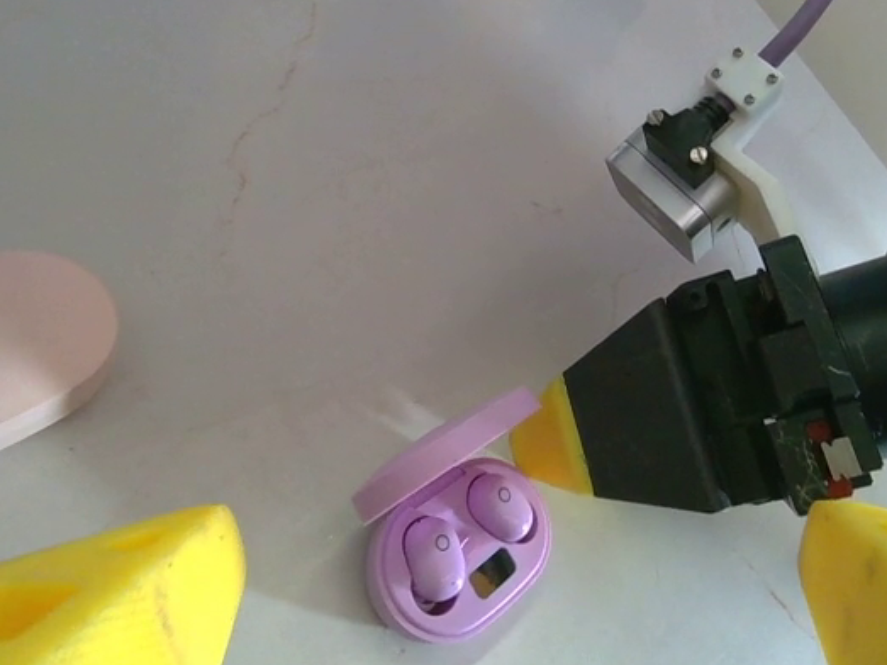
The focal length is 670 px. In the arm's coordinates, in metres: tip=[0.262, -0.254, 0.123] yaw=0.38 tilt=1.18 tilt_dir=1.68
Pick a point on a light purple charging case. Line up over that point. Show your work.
Light purple charging case: pixel (409, 497)
Going straight down, the gripper lands at: (294, 651)
Offset right in the image ≈ 0.020 m
Offset up in the image ≈ 0.038 m
Image right, in the arm's axes = (cos(yaw), sin(yaw)) = (cos(0.38), sin(0.38)) = (0.929, 0.371)
Image up, in the arm's axes = (-sin(yaw), cos(yaw)) = (-0.371, 0.929)
Move = offset right × image right + offset up × image up = 0.020 × (0.929, 0.371) + 0.038 × (-0.371, 0.929) = (0.004, 0.043) m
Goal = tip + move = (0.262, -0.254) + (0.004, 0.043) = (0.266, -0.211) m
Distance to move = √(0.004² + 0.043²) = 0.043 m
Lined up to begin with (within 0.02 m)? 0.043 ≥ 0.02, so no
